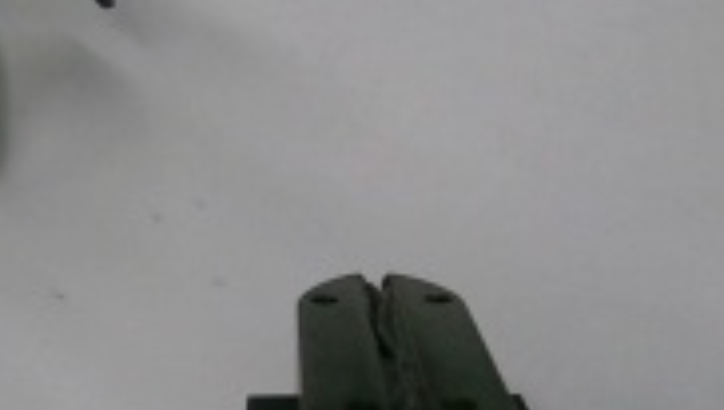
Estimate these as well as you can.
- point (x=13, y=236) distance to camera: 18.6 cm
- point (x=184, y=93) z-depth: 20.9 cm
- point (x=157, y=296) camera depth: 17.9 cm
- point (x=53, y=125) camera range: 20.3 cm
